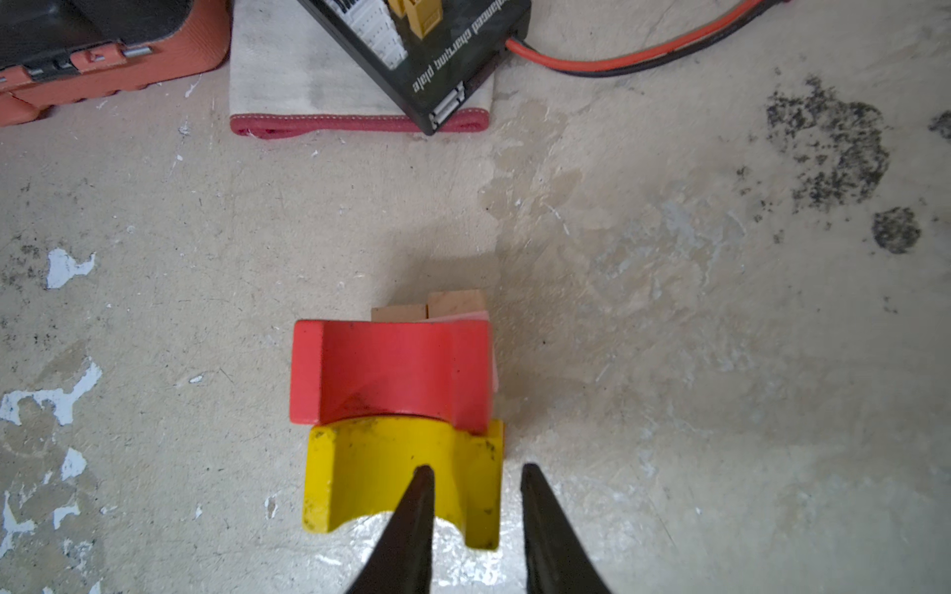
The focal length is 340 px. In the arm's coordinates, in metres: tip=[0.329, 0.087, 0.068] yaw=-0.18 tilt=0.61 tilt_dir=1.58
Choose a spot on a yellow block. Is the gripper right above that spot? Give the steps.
Yellow block: pixel (364, 454)
Spot straight below the gripper: (470, 486)
Error right in the picture ≈ -0.034 m
Error up in the picture ≈ 0.005 m
Picture right, in the arm's axes = (cos(yaw), sin(yaw)) = (cos(-0.18), sin(-0.18)) = (0.984, -0.179)
Picture up, in the arm's axes = (-sin(yaw), cos(yaw)) = (0.179, 0.984)
Move = error right × picture right + error up × picture up = -0.034 × (0.984, -0.179) + 0.005 × (0.179, 0.984) = (-0.033, 0.011) m
Goal = tip + move = (0.329, 0.087) + (-0.033, 0.011) = (0.296, 0.098) m
Distance to move = √((-0.033)² + 0.011²) = 0.035 m
Lined up (within 0.02 m)? 0.035 ≥ 0.02, so no
